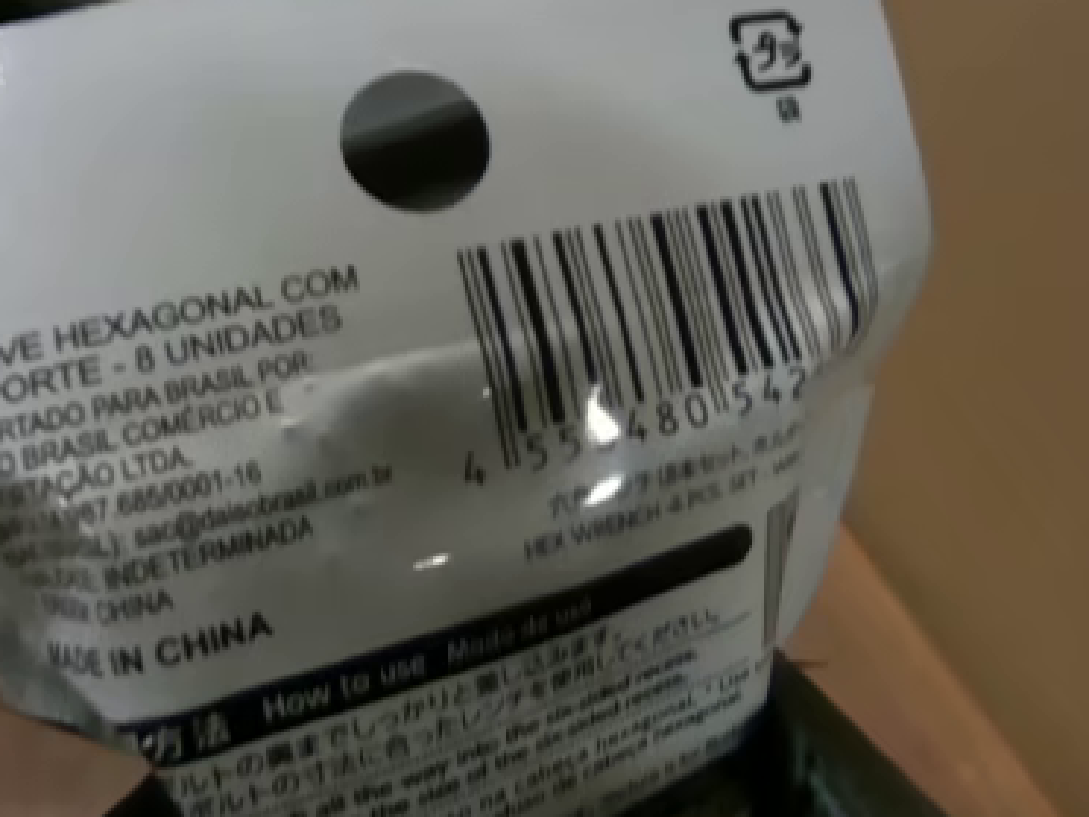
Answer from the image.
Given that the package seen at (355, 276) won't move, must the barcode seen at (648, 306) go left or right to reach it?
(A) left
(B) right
A
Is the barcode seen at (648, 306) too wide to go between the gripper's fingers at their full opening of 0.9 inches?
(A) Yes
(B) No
B
